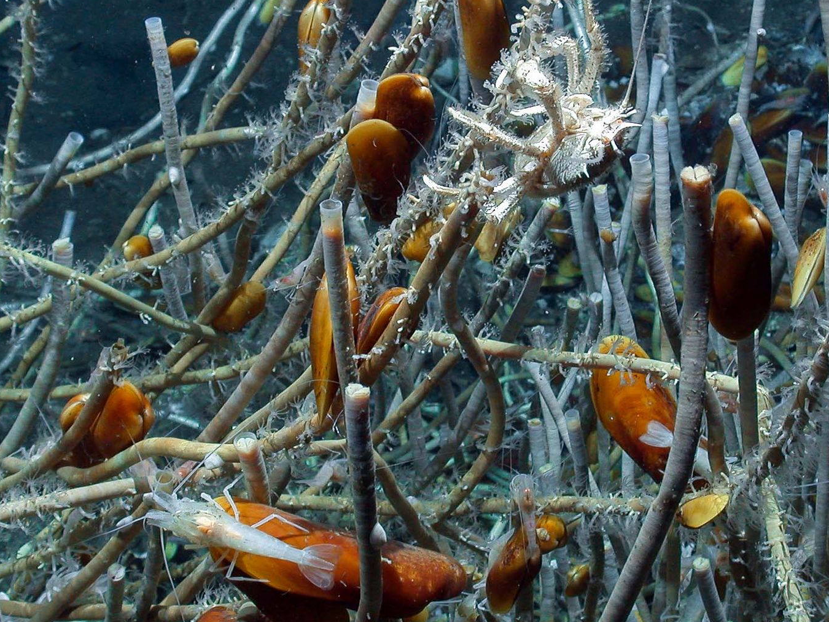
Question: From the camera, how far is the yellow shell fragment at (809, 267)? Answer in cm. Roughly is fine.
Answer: It's about 57 centimetres away.

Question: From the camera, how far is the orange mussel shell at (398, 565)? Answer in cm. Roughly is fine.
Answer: It's about 44 centimetres away.

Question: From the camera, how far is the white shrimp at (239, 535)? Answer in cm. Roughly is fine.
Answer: It's about 44 centimetres away.

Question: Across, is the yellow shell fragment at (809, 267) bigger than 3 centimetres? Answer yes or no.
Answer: No.

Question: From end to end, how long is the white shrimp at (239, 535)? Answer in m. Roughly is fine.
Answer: around 0.07 metres

